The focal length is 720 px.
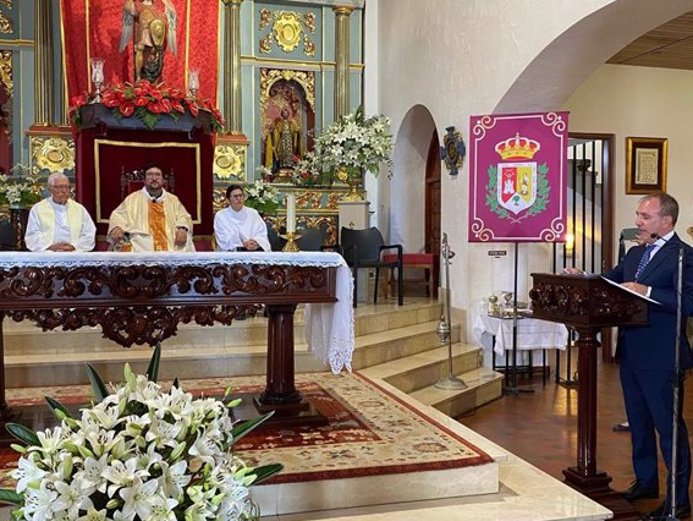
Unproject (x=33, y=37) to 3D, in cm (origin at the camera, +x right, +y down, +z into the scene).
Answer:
(-414, -295, 951)

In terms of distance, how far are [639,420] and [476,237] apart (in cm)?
317

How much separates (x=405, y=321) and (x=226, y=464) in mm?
6211

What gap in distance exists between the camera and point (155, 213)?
20.0ft

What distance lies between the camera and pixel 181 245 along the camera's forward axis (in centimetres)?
539

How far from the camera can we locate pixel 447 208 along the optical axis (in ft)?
26.7

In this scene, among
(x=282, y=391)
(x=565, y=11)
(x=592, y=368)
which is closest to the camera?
(x=592, y=368)

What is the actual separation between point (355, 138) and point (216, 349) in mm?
4081

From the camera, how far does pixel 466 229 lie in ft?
25.3

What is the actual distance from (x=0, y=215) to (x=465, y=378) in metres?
6.16

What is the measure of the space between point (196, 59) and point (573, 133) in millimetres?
4956

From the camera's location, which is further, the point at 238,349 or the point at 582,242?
the point at 582,242

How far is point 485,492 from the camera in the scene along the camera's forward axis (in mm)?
3687

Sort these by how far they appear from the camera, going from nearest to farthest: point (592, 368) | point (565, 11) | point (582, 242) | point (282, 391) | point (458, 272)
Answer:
point (592, 368), point (282, 391), point (565, 11), point (458, 272), point (582, 242)

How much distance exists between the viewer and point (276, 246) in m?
9.12

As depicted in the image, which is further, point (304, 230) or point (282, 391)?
point (304, 230)

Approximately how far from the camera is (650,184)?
911 cm

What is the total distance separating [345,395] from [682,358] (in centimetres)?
242

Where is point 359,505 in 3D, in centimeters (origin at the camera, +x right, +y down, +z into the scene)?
(7, 119, 351)

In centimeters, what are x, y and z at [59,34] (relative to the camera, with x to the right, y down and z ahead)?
(-383, -300, 958)

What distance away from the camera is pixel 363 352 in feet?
20.6

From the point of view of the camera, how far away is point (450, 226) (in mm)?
8075

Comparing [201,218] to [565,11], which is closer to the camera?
[565,11]
